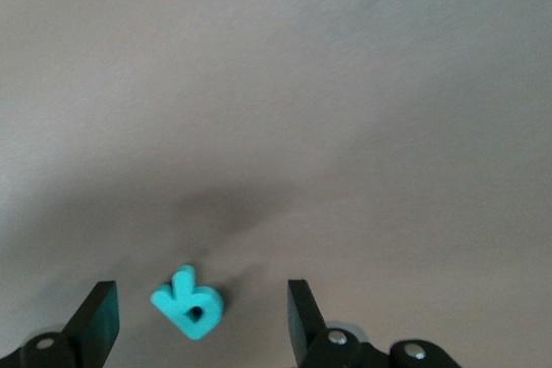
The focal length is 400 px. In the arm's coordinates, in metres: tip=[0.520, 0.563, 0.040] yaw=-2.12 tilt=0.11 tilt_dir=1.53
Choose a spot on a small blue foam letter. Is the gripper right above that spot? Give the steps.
Small blue foam letter: at (192, 307)
Going straight down, the gripper lands at: (214, 251)
Error right in the image ~ -0.010 m
Error up in the image ~ -0.027 m
Image right, in the arm's axes = (cos(yaw), sin(yaw)) = (cos(-2.12), sin(-2.12)) = (-0.522, -0.853)
Image up, in the arm's axes = (-sin(yaw), cos(yaw)) = (0.853, -0.522)
Move = error right * image right + error up * image up = -0.010 * (-0.522, -0.853) + (-0.027) * (0.853, -0.522) = (-0.018, 0.023) m
Goal = tip + move = (0.520, 0.563) + (-0.018, 0.023) = (0.502, 0.586) m
Distance to move = sqrt((-0.018)**2 + 0.023**2) = 0.029 m
Lined up (within 0.02 m)? 0.029 >= 0.02, so no
